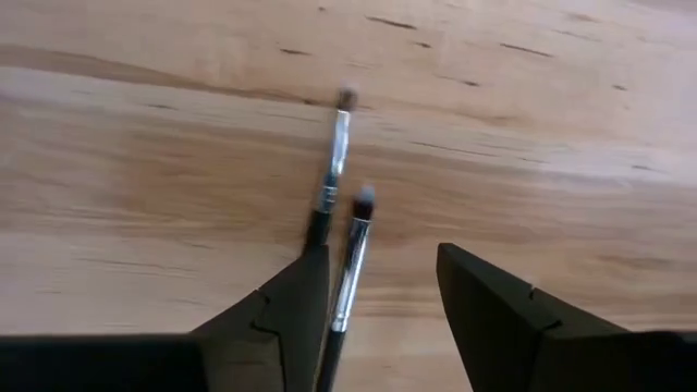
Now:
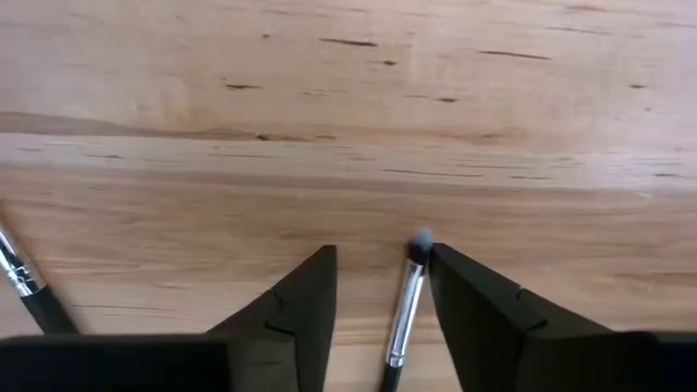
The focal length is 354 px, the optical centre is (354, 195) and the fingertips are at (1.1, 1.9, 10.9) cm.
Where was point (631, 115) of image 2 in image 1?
[613, 112]
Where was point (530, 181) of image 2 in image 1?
[533, 163]
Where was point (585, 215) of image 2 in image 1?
[578, 196]
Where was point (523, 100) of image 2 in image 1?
[531, 90]
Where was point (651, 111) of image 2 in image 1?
[629, 110]
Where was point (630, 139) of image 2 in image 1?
[612, 133]
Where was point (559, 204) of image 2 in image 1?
[558, 184]
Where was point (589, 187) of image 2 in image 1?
[581, 173]
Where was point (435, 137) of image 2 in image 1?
[457, 116]
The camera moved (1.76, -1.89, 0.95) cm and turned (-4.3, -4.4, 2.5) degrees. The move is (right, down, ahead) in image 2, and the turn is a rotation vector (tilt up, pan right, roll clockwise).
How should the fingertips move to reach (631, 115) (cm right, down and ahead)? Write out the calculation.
Match in image 1: (613, 112)
Lens distortion: small
Corrected for the turn = (613, 112) rotated by (4.3, 4.4, -2.5) degrees = (659, 64)
Shift in y = 64 - 115 = -51 px
Pixels from centre = 64 - 195 = -131 px
Depth = (focal length * move down - pixels from centre * move ahead) / shift = (354 * (-1.89) - (-131) * 0.95) / (-51) = (-669.06 - (-124.45)) / (-51) = -544.61 / (-51) = 10.7 cm
Right of the camera ≈ 8.5 cm
Down from the camera ≈ -2.5 cm
Offset = (right, down, depth) - fingertips = (8.5, -2.5, 10.7) - (1.1, 1.9, 10.9) = (7.4, -4.4, -0.2) cm
Would closing now pinch that exact spot? no
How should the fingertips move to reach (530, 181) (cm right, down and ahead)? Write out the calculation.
Match in image 1: (533, 163)
Lens distortion: small
Corrected for the turn = (533, 163) rotated by (4.3, 4.4, -2.5) degrees = (569, 125)
Shift in y = 125 - 181 = -56 px
Pixels from centre = 125 - 195 = -70 px
Depth = (focal length * move down - pixels from centre * move ahead) / shift = (354 * (-1.89) - (-70) * 0.95) / (-56) = (-669.06 - (-66.5)) / (-56) = -602.56 / (-56) = 10.8 cm
Right of the camera = (x - centre x) * depth / focal length = (530 - 354) * 10.8 / 354 = 5.4 cm
Down from the camera = (y - centre y) * depth / focal length = (181 - 195) * 10.8 / 354 = -0.4 cm
Offset = (right, down, depth) - fingertips = (5.4, -0.4, 10.8) - (1.1, 1.9, 10.9) = (4.3, -2.3, -0.1) cm
Would closing now pinch that exact spot? no
